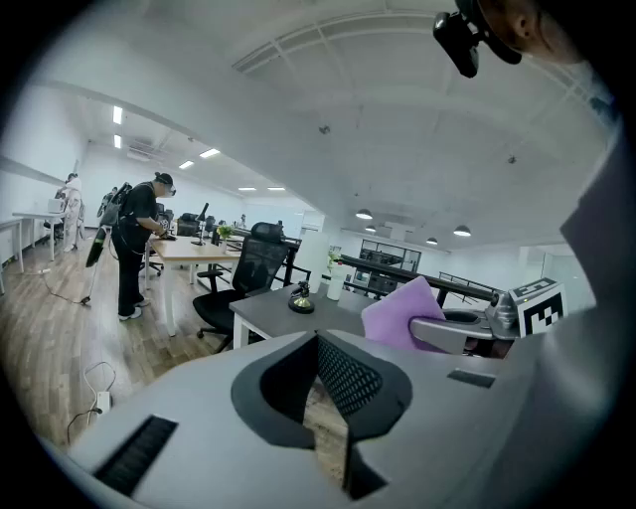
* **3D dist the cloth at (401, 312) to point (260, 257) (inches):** 51.2
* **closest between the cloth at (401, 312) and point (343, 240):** cloth at (401, 312)
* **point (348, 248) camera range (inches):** 320.2
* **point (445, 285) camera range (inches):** 37.3
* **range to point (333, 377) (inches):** 3.2
